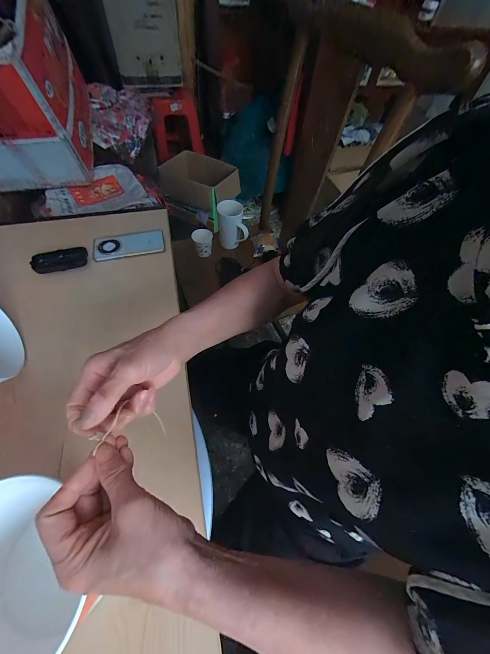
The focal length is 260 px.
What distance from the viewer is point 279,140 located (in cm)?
81.4

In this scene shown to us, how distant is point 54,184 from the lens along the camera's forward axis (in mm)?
979

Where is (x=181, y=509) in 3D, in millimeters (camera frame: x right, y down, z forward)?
(-92, 264, 372)

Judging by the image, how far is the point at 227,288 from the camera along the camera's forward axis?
14.56 inches

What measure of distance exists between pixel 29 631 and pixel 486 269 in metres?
0.523

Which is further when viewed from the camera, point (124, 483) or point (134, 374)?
point (134, 374)

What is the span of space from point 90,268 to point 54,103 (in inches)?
24.74

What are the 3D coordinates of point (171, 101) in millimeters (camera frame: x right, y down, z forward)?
(-507, -1551, 1770)

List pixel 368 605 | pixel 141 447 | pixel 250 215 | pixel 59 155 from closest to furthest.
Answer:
pixel 368 605
pixel 141 447
pixel 59 155
pixel 250 215

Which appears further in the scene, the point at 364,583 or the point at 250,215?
the point at 250,215

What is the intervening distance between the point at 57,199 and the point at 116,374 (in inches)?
42.31

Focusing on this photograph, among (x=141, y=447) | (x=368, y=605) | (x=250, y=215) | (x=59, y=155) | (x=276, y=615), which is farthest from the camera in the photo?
(x=250, y=215)

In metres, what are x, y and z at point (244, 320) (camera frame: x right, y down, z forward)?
(-0.001, -0.009, 0.378)

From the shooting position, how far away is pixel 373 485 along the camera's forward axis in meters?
0.190

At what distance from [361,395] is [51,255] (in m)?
0.681

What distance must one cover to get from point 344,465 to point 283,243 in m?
0.810

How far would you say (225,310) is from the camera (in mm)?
359

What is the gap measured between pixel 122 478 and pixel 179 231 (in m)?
1.481

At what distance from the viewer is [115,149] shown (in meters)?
1.162

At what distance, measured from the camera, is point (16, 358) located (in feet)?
1.391

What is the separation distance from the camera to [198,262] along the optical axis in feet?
2.971

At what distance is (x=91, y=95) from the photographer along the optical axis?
1094 mm

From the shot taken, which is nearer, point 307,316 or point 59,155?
point 307,316
